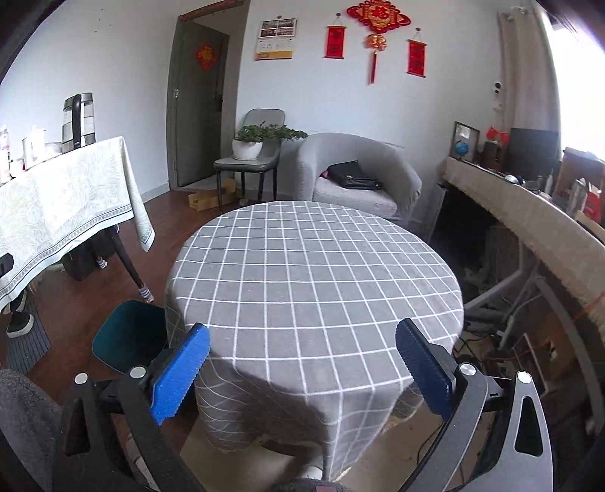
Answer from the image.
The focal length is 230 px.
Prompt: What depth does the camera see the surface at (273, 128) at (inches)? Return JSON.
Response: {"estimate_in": 58}

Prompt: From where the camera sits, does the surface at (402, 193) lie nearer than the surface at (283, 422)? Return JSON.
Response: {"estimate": false}

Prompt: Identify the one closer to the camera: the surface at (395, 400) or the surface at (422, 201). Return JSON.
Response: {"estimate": "surface at (395, 400)"}

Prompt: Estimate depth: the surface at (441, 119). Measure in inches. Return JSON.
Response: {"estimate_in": 51}

